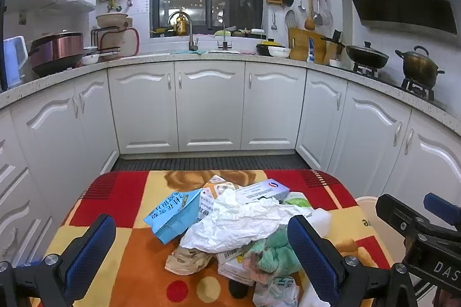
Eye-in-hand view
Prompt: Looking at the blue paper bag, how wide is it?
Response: 2.6 inches

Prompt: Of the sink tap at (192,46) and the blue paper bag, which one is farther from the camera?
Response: the sink tap

